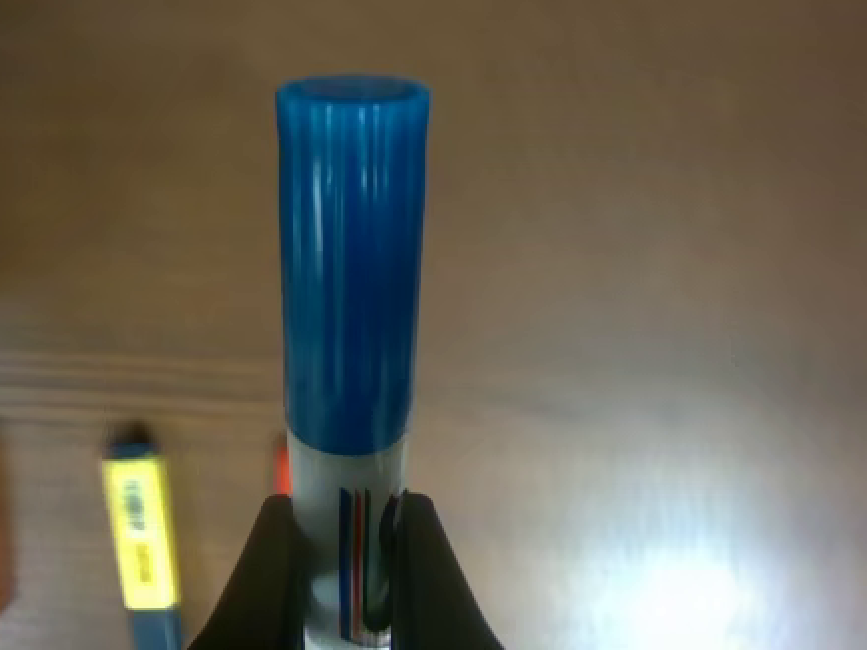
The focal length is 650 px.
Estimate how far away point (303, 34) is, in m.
0.280
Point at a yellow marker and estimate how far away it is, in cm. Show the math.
Location: (132, 467)
Edges: (115, 546), (172, 539)
Size in pixels = √((172 − 115)² + (546 − 539)²) = 57 px
True size ≈ 2.7 cm
Depth = focal length × true size / size in pixels = 650 × 2.7 / 57 = 30.8 cm
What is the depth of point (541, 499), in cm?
29.7
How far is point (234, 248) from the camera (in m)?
0.295
